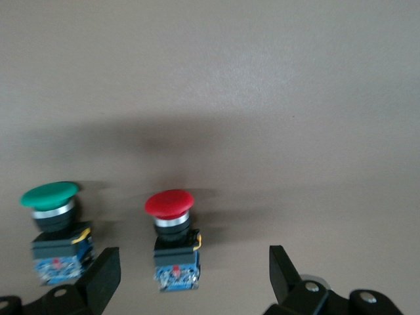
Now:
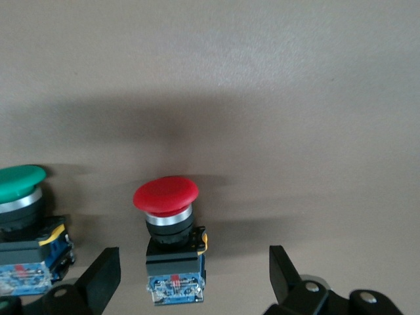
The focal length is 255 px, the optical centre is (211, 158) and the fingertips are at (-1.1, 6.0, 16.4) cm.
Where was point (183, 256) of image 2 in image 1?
[182, 251]
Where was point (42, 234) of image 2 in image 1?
[74, 235]
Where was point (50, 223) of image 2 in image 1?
[79, 227]
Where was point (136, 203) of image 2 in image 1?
[146, 210]
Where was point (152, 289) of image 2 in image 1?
[158, 278]
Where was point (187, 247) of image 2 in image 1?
[185, 244]
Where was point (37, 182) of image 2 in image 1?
[71, 195]
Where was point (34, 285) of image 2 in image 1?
[66, 275]
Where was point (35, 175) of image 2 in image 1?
[69, 190]
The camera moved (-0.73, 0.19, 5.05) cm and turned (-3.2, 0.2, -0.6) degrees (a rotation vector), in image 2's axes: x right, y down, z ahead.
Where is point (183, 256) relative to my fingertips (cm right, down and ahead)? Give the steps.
Same point in image 1: (182, 251)
Lens distortion: small
Corrected for the turn = (182, 251) rotated by (3.2, -0.2, 0.6) degrees = (181, 235)
Parallax in y = 235 - 256 = -21 px
Pixels from centre = 235 - 158 = 77 px
Depth = (focal length · move down - pixels from centre · move ahead) / parallax = (255 · 0.19 - 77 · 5.05) / (-21) = (48.45 - 388.85) / (-21) = -340.4 / (-21) = 16.2 cm
Right of the camera = (x - centre x) · depth / focal length = (183 - 211) · 16.2 / 255 = -1.8 cm
Down from the camera = (y - centre y) · depth / focal length = (256 - 158) · 16.2 / 255 = 6.2 cm
From the fingertips = (right, down, depth) - fingertips = (-1.8, 6.2, 16.2) - (-1.1, 6.0, 16.4) = (-0.7, 0.2, -0.2) cm
Between the fingers? yes
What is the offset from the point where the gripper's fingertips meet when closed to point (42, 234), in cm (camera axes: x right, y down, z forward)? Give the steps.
Same point in image 1: (74, 235)
Lens distortion: small
Corrected for the turn = (74, 235) rotated by (3.2, -0.2, 0.6) degrees = (74, 218)
Parallax in x = 74 - 42 = 32 px
Pixels from centre = 74 - 211 = -137 px
Depth = (focal length · move right - pixels from centre · move ahead) / parallax = (255 · (-0.73) - (-137) · 5.05) / 32 = (-186.15 - (-691.85)) / 32 = 505.7 / 32 = 15.8 cm
Right of the camera ≈ -10.6 cm
Down from the camera ≈ 4.8 cm
From the fingertips = (right, down, depth) - fingertips = (-10.6, 4.8, 15.8) - (-1.1, 6.0, 16.4) = (-9.5, -1.2, -0.6) cm
Between the fingers? no
